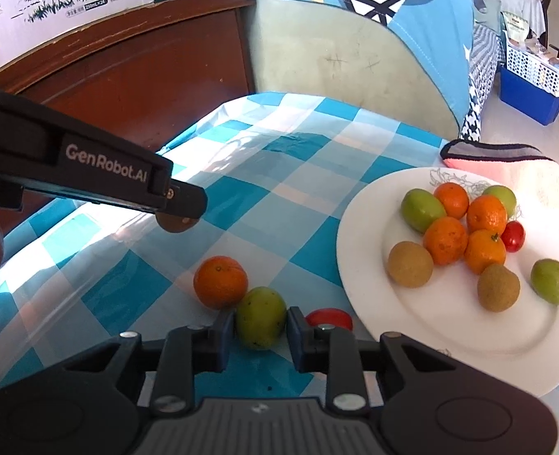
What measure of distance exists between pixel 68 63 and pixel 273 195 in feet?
0.783

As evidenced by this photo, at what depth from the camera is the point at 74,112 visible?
24.8 centimetres

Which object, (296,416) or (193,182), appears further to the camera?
(193,182)

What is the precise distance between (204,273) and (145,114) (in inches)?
9.82

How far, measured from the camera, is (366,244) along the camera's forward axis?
0.194 meters

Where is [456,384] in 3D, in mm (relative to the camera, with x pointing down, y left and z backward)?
(36, -42, -56)

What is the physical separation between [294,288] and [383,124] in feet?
0.843

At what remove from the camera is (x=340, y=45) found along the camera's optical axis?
0.337m

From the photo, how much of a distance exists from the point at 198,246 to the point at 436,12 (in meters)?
0.340

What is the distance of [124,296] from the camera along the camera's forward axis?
0.193 m

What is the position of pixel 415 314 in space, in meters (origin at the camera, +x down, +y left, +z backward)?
(0.049, -0.079, -0.158)

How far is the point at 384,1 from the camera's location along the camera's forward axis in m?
0.262

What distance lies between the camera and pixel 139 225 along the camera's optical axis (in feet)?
0.809

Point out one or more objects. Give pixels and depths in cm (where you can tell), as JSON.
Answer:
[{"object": "green fruit", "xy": [261, 322], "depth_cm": 13.4}, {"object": "red tomato", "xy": [328, 317]}, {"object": "orange", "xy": [221, 281], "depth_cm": 17.2}]

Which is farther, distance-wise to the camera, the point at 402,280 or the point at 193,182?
the point at 193,182

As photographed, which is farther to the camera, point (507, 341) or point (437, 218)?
point (437, 218)

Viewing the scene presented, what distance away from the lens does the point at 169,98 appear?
13.50 inches

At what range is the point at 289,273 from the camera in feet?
0.647
